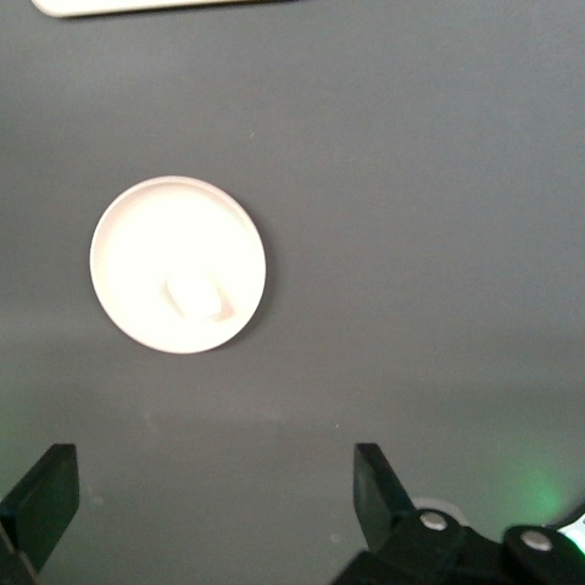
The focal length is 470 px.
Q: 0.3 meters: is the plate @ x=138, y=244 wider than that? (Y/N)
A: N.
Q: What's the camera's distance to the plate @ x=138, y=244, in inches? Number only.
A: 21.2
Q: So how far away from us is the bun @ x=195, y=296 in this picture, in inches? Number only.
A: 20.4
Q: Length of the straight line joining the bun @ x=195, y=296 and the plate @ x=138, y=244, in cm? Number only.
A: 9.2
